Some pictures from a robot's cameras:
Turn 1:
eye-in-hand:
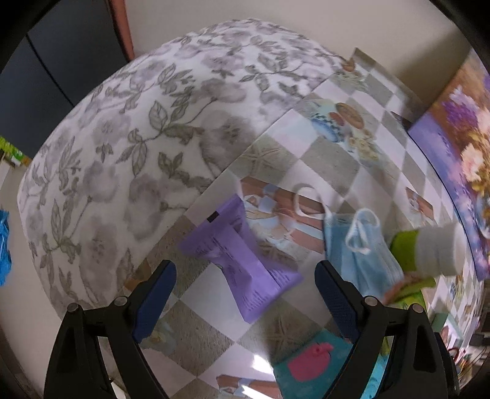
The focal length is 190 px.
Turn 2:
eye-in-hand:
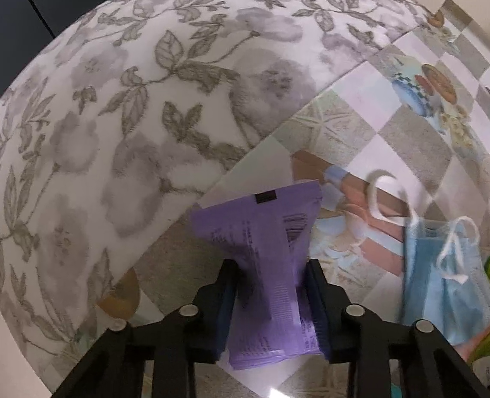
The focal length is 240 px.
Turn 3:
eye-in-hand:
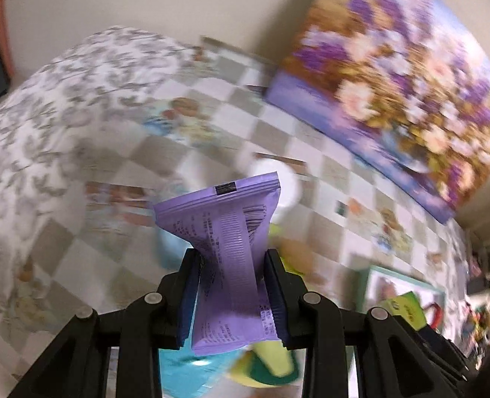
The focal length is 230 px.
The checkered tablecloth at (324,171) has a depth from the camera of 14.9 in.
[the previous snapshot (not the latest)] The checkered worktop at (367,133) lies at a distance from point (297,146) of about 2.1 in.
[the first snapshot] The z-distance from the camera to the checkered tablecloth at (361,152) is 8.0 in.
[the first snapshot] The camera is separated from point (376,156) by 8.1 in.
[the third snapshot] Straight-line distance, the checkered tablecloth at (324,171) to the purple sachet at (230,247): 12.7 in.
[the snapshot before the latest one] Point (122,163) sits 5.5 in from the camera.
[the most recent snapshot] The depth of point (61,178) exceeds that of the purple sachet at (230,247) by 5.4 in.
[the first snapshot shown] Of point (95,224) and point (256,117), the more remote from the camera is point (256,117).
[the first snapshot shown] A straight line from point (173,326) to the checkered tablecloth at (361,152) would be 11.5 in long.
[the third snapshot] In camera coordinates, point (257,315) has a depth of 3.8 in.
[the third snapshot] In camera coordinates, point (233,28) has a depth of 15.9 in.
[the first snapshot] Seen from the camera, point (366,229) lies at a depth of 5.9 in.
